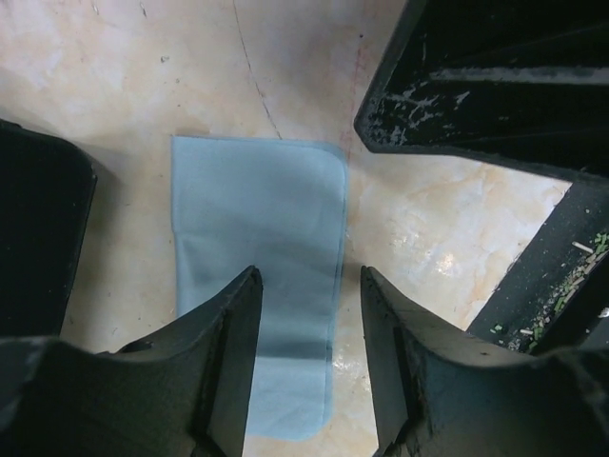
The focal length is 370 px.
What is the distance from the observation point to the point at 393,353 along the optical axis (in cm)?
9.3

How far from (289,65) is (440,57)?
0.240ft

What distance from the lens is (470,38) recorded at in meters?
0.068

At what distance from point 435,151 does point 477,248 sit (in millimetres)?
68

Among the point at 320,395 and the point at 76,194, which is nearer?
the point at 76,194

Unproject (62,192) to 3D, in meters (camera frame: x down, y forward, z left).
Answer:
(-0.014, 0.138, 0.093)

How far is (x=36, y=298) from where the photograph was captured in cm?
15.0

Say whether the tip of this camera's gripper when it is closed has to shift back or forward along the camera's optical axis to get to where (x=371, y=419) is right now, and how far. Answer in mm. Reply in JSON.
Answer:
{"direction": "forward", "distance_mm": 19}

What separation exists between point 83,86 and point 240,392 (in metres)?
0.125

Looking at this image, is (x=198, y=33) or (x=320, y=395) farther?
(x=320, y=395)

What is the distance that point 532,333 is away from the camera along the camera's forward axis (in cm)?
17.1

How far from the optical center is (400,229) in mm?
146

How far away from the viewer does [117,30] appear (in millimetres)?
134

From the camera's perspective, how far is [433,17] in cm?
6.7

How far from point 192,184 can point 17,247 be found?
0.074 metres

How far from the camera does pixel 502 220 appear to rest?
0.471ft

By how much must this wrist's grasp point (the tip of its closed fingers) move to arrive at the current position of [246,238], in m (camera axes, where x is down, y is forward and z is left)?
(-0.015, 0.001, 0.026)

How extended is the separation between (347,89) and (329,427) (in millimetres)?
146

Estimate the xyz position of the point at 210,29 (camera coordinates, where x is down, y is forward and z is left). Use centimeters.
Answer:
(-7.2, 13.3, 3.6)

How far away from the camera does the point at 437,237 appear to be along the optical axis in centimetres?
14.6

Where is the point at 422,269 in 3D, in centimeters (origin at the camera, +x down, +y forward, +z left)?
(1.6, 15.0, -4.5)

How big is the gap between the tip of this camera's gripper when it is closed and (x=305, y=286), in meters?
0.007

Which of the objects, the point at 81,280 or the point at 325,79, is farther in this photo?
the point at 81,280

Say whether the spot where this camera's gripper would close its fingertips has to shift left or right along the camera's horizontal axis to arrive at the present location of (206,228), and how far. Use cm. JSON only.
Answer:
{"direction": "left", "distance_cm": 4.3}

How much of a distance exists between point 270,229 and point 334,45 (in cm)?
7.2
